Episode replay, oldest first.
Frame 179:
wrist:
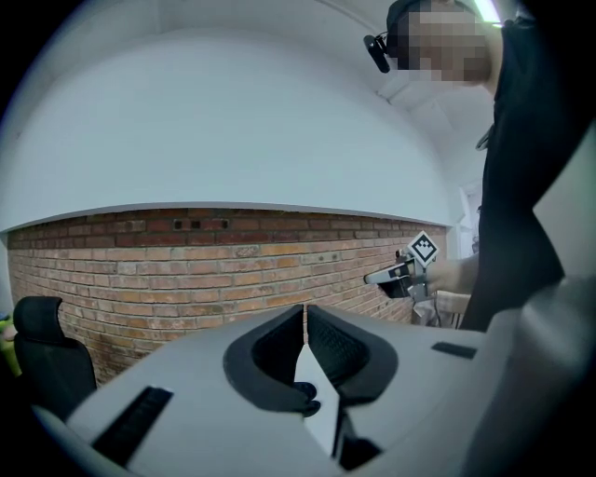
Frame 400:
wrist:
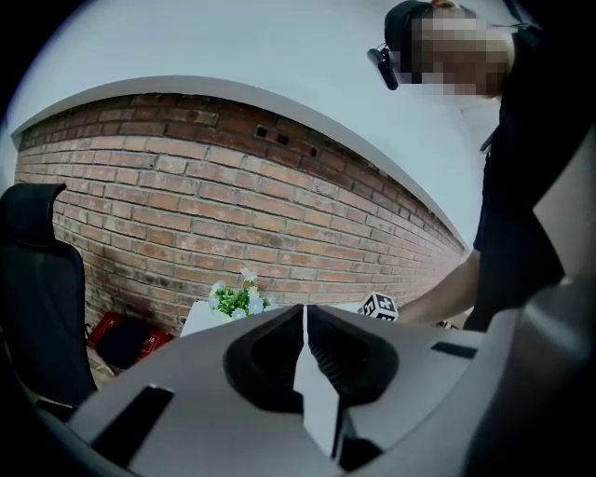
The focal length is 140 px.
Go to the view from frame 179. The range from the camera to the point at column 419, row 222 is 41.2 in.
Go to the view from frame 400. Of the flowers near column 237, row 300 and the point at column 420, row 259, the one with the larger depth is the point at column 420, row 259.
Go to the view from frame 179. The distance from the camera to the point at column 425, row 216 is 41.8 in.
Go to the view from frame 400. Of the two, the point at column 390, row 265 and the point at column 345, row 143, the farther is the point at column 390, row 265.
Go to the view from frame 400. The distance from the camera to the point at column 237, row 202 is 16.8 in.
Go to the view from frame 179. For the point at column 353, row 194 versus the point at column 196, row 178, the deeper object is the point at column 353, row 194.
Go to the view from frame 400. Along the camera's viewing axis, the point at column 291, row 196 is 19.0 in out.
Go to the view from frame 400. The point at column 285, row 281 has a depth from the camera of 21.7 in.
